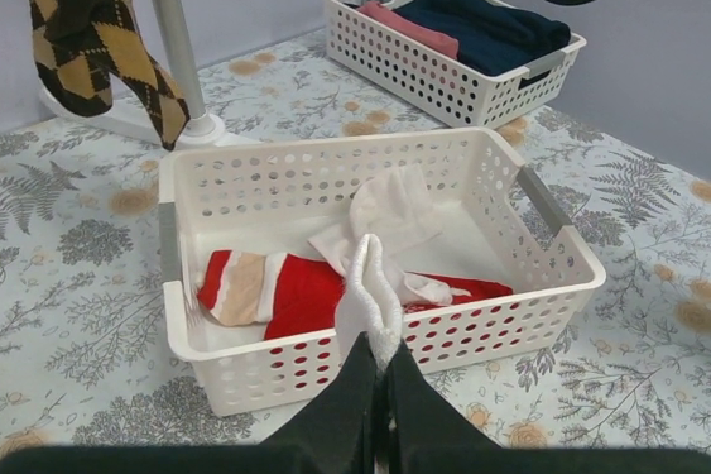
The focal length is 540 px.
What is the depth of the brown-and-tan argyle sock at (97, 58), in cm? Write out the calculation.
Actual size: about 6.5 cm
Endpoints: (43, 81), (142, 40)
Size in the image = sqrt((142 - 43)^2 + (81 - 40)^2) = 107 px
Depth = focal length * actual size / size in the image = 540 * 6.5 / 107 = 32.8 cm
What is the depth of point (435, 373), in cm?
41.4
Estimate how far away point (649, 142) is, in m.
0.749
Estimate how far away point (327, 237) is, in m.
0.470
